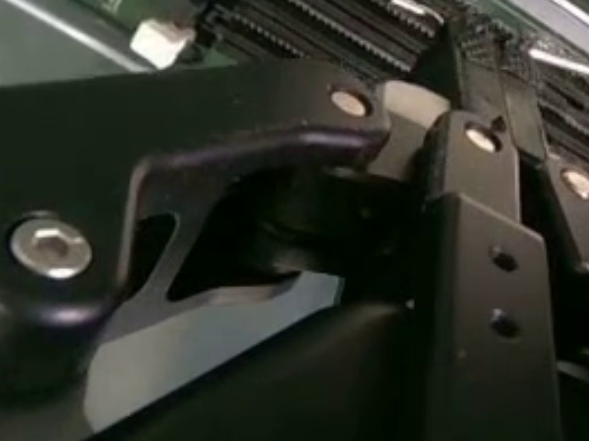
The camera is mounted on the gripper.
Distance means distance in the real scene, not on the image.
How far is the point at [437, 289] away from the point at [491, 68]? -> It comes to 2.6 in.
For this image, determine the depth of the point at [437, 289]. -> Roughly 3.3 in.
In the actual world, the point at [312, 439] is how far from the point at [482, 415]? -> Approximately 0.5 in.
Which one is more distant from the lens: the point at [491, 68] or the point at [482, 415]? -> I'd go with the point at [491, 68].
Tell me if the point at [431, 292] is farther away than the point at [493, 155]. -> No
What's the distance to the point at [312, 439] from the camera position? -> 2.8 in.
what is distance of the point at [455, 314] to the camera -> The camera is 3.2 in from the point at [455, 314].
